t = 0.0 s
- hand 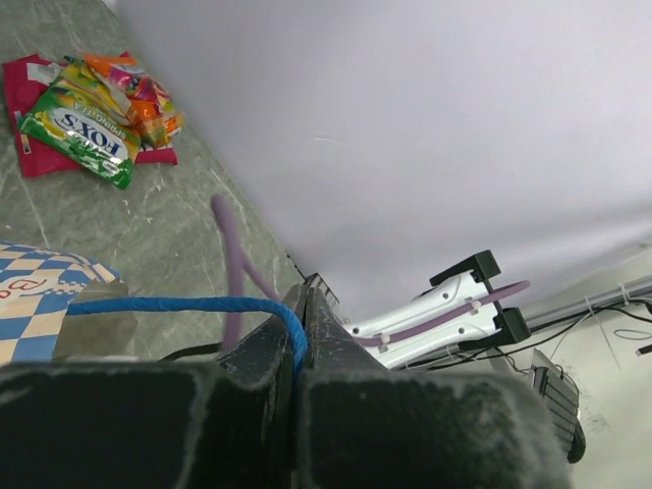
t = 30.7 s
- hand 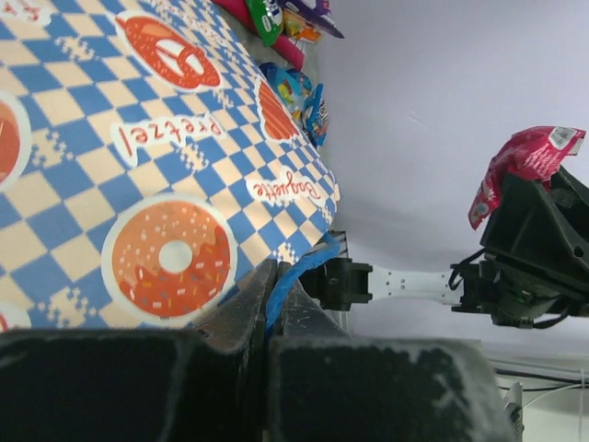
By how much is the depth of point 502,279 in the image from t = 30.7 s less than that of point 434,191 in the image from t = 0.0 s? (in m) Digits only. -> 0.43
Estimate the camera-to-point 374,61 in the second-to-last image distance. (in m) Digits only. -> 0.72
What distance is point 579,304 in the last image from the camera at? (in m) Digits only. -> 0.34
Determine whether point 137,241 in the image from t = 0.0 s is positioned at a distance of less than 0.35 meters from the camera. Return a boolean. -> false
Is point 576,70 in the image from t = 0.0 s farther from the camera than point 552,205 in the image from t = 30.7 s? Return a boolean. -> true
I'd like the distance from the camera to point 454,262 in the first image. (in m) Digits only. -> 0.84
